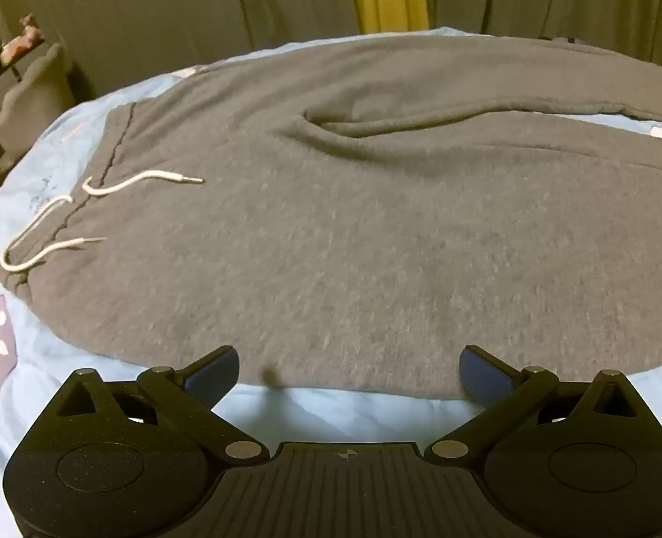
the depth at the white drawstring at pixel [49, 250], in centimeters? 25.7 centimeters from the camera.
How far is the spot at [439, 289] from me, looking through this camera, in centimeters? Maybe 19.7 centimeters.
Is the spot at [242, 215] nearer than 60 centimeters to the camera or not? yep
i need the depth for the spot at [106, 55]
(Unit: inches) Estimated at 47.3 inches.
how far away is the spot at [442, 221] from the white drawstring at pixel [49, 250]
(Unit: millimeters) Roughly 347 millimeters.
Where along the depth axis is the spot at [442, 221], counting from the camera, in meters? Close to 0.227 meters.
